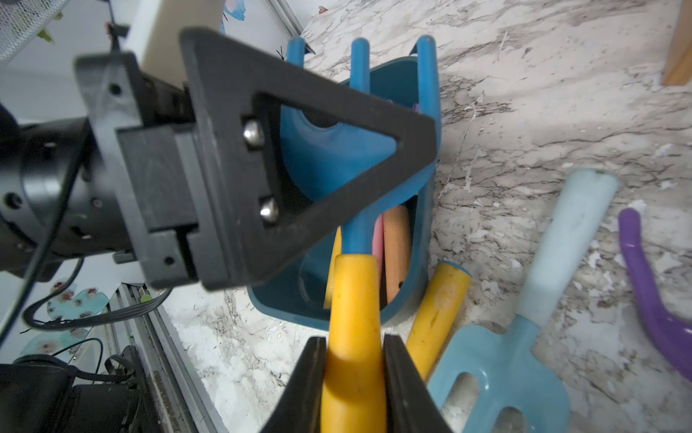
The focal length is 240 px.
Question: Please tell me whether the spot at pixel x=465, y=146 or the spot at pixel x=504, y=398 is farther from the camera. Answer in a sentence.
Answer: Between the spot at pixel x=504, y=398 and the spot at pixel x=465, y=146, the one that lies farther from the camera is the spot at pixel x=465, y=146.

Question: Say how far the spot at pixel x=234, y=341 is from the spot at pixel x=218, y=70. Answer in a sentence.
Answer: The distance separating the spot at pixel x=234, y=341 and the spot at pixel x=218, y=70 is roughly 30.0 cm.

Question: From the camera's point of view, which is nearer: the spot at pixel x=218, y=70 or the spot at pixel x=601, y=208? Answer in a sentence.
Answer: In the comparison between the spot at pixel x=218, y=70 and the spot at pixel x=601, y=208, the closer to the camera is the spot at pixel x=218, y=70.

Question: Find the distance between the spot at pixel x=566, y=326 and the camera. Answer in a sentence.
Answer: Looking through the camera, the spot at pixel x=566, y=326 is about 14.9 cm away.

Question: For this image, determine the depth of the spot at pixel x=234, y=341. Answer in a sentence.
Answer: Measured from the camera, the spot at pixel x=234, y=341 is 28.8 cm away.

